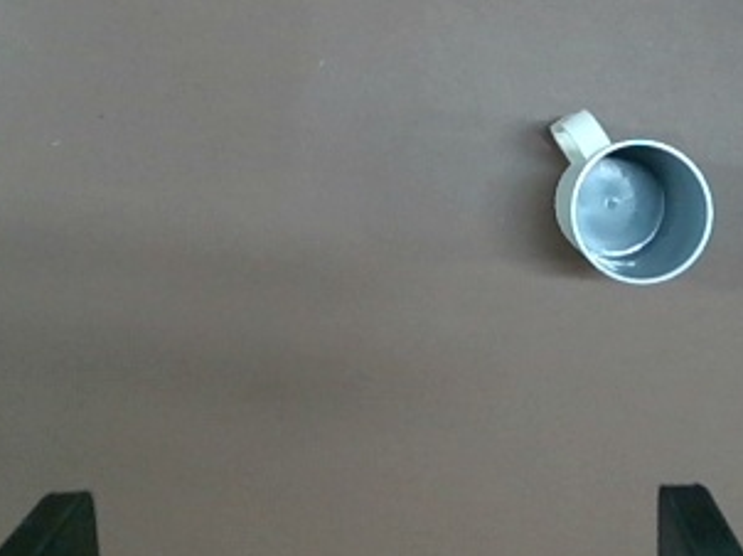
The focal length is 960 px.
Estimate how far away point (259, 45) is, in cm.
63.2
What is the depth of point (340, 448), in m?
0.638
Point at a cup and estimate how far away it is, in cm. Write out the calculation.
Position in the image: (631, 200)
Opposite edges: (562, 179), (708, 239)
Size in the image = sqrt((708 - 562)^2 + (239 - 179)^2) = 158 px
True size: about 9.6 cm
Distance from the camera = focal length * true size / size in the image = 960 * 9.6 / 158 = 58.3 cm
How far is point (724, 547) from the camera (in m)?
0.127
